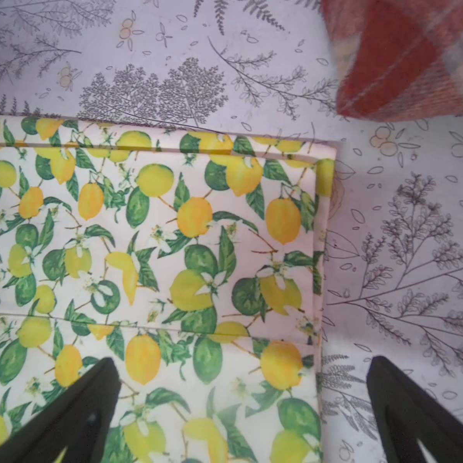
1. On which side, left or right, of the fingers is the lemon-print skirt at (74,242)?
left
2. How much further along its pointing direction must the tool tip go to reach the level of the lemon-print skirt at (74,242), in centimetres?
about 9.1 centimetres
